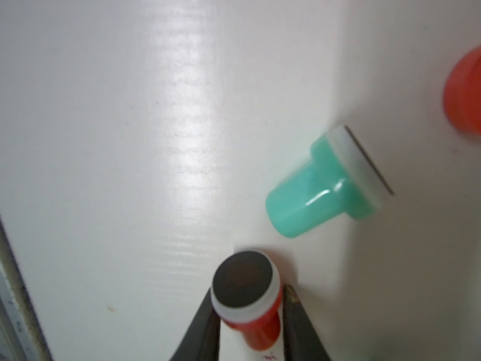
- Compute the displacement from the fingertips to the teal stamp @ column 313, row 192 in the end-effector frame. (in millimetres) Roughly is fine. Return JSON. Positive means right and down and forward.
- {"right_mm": 18, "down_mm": -58, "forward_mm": -9}
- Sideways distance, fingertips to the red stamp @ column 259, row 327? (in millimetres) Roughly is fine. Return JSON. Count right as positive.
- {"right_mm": 2}
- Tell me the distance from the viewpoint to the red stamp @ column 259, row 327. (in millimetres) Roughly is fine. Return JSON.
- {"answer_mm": 72}
